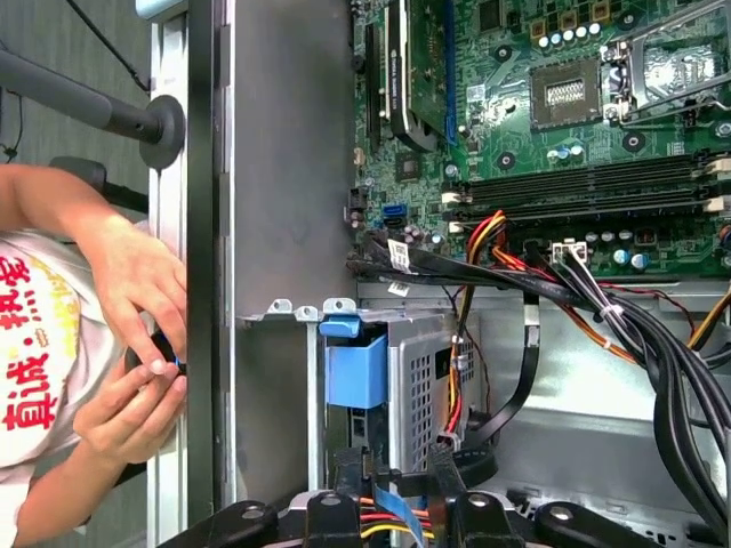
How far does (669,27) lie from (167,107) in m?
0.466

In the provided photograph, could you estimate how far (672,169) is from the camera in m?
0.254

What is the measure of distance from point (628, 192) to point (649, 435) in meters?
0.149

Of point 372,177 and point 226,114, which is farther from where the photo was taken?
point 372,177

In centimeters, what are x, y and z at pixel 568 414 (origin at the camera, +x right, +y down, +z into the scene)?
(13.6, 9.0, 29.9)

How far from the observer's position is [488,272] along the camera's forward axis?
0.796ft

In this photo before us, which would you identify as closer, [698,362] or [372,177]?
[698,362]

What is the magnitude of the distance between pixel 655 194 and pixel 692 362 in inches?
4.23

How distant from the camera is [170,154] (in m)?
0.500

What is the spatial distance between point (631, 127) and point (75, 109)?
19.07 inches

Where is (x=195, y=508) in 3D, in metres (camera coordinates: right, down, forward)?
(-0.083, 0.114, 0.223)

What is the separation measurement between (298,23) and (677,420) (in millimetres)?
312

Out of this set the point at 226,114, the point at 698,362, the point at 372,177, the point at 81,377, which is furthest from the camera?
the point at 81,377

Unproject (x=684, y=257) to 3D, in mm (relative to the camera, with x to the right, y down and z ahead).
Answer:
(183, -12, 255)

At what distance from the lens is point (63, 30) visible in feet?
6.456

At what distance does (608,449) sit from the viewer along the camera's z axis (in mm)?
287

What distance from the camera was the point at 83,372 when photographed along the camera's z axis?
638 mm

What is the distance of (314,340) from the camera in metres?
0.213

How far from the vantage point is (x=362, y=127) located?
14.32 inches

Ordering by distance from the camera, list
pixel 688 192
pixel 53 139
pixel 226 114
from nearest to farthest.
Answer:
pixel 226 114
pixel 688 192
pixel 53 139

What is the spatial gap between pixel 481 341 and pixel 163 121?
1.370ft

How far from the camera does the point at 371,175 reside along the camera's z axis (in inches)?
14.05

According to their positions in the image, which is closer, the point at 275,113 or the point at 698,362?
the point at 698,362
